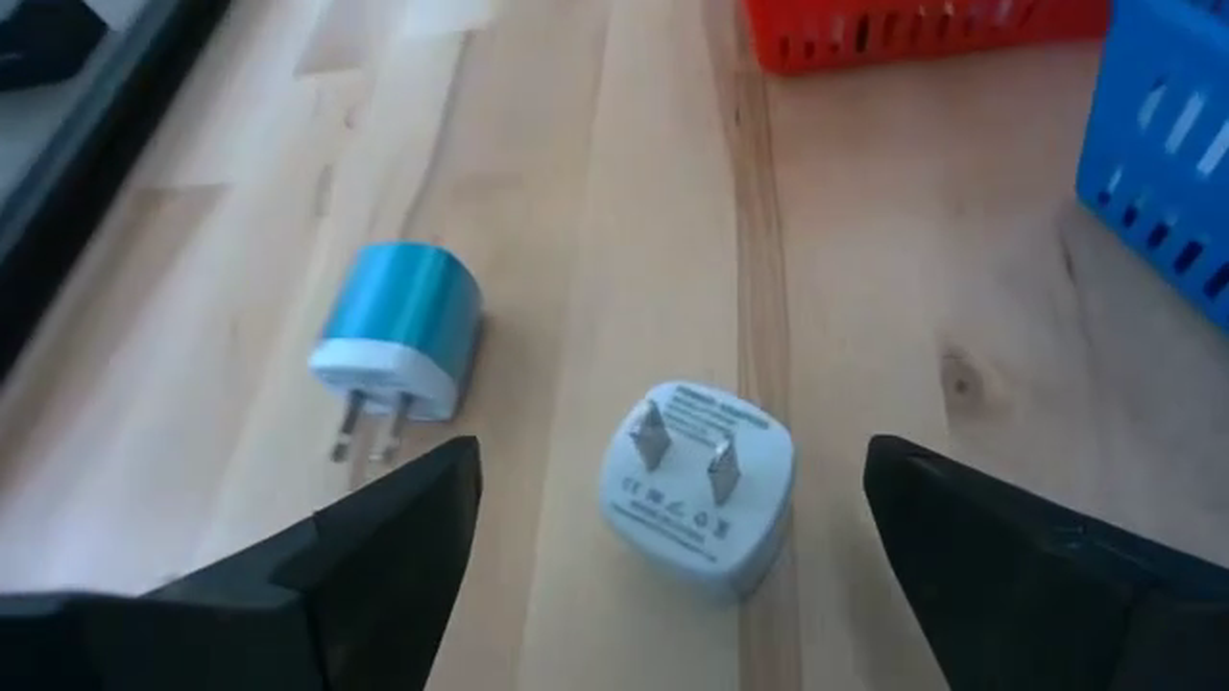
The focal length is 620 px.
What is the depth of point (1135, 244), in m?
0.135
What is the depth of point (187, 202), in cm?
22.0
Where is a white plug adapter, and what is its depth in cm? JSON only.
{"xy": [699, 486], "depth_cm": 10.2}
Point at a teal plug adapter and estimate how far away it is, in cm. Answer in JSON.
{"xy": [400, 336], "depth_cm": 13.7}
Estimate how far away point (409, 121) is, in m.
0.216
